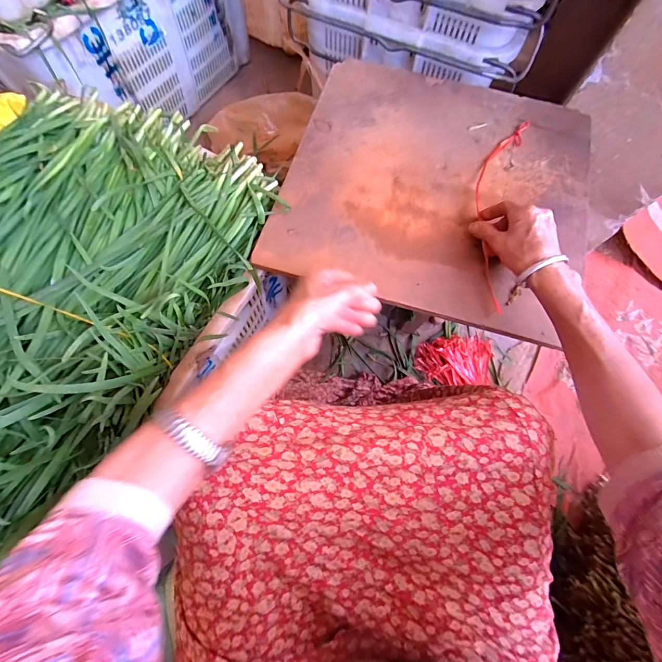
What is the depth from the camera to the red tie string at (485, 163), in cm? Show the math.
Edge pixels: (526, 120), (497, 312)
Actual span parallel to the image plane ≈ 28.6 cm
Apparent span = √((526 − 497)² + (312 − 120)²) = 194 px
Focal length ≈ 340 px
Distance from the camera = focal length × actual span / apparent span = 340 × 28.6 / 194 = 50.1 cm
